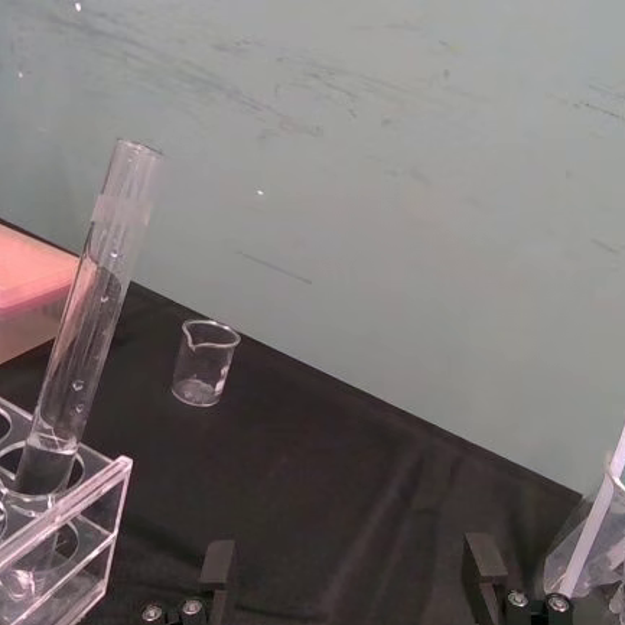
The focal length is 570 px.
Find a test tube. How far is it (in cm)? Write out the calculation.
Pixel: (124, 202)
Edge pixels: (38, 493), (142, 145)
Apparent size = sqrt((142 - 38)**2 + (493 - 145)**2) = 363 px
Real size ~ 12.8 cm
Distance from the camera = focal length * real size / apparent size = 570 * 12.8 / 363 = 20.1 cm
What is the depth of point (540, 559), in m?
0.367
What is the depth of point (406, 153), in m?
0.682
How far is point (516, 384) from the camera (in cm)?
73.0
